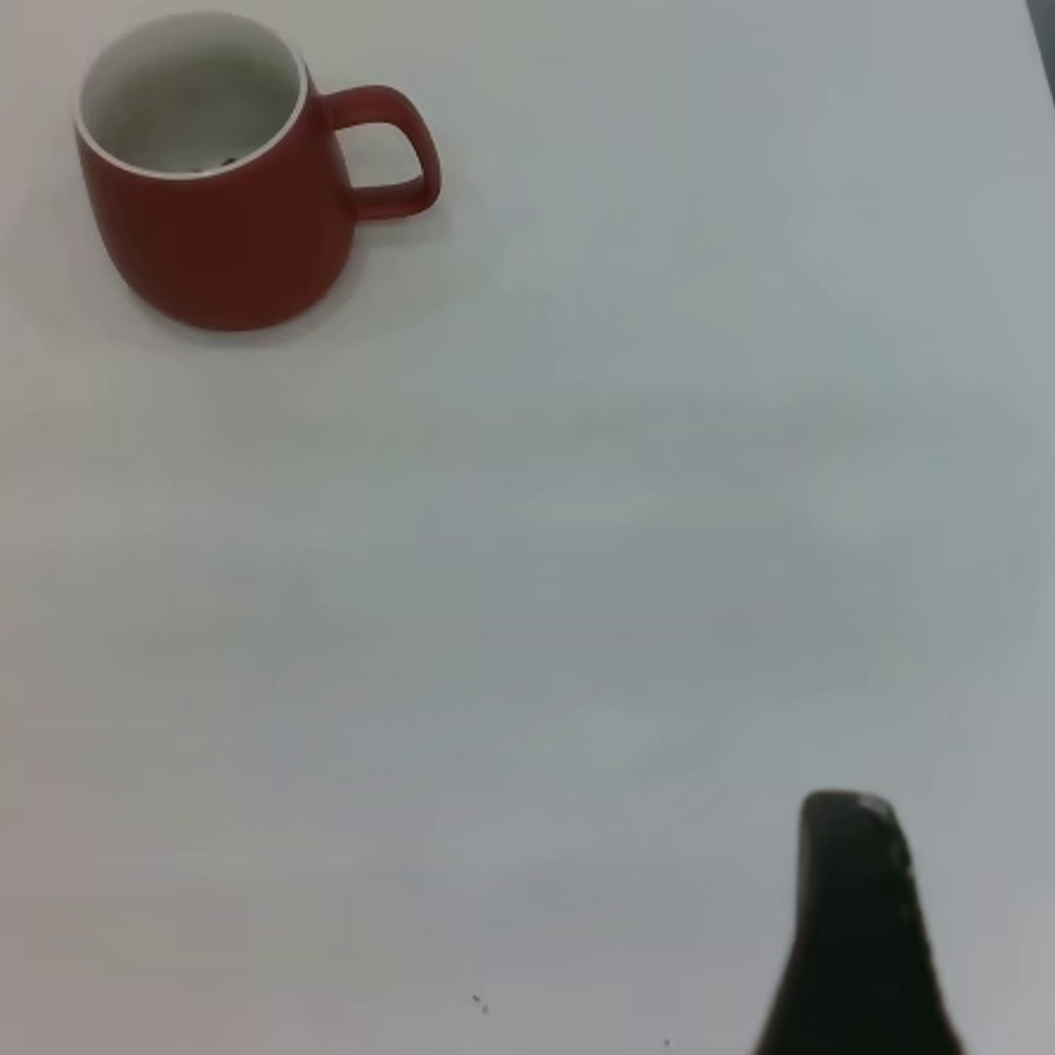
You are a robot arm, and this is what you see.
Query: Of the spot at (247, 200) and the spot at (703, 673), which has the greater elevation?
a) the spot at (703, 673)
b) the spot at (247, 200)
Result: b
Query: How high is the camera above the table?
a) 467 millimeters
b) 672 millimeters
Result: a
